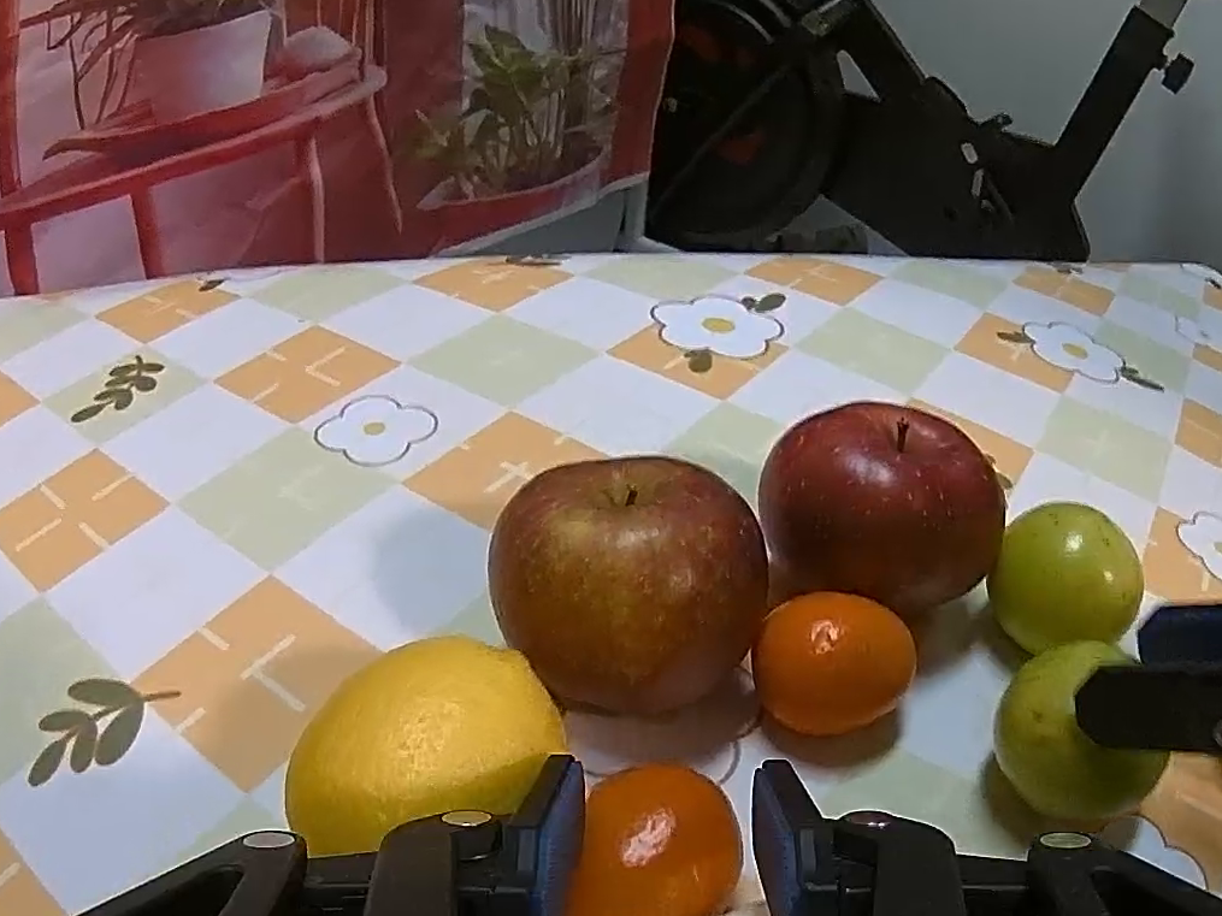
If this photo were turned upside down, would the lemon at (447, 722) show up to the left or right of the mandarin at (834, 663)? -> right
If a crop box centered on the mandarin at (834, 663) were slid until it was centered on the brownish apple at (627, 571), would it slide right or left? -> left
